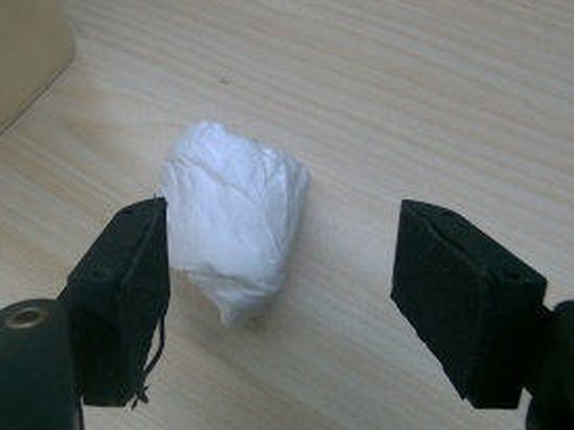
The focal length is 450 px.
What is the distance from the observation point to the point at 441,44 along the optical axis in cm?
23.6

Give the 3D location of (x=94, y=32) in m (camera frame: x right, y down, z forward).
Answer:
(-0.101, -0.096, 0.226)

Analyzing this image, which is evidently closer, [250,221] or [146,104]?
[250,221]

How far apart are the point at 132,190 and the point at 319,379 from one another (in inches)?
4.15

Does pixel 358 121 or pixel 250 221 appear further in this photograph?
pixel 358 121

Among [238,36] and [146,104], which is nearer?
[146,104]

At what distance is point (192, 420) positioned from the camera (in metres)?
0.151

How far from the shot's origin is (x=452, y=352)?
81 millimetres

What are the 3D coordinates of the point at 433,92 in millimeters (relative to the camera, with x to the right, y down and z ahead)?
(69, -59, 221)

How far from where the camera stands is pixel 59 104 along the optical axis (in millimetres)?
204

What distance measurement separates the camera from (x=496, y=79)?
228mm

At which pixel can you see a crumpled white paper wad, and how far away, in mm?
[233,219], 144 mm

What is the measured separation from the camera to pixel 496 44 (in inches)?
9.37

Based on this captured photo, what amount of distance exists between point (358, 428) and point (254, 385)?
0.037m

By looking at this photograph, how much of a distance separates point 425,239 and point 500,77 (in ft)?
0.573

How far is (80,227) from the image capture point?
178mm

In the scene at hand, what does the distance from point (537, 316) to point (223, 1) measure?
0.226 m

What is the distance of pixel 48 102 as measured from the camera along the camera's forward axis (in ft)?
0.669
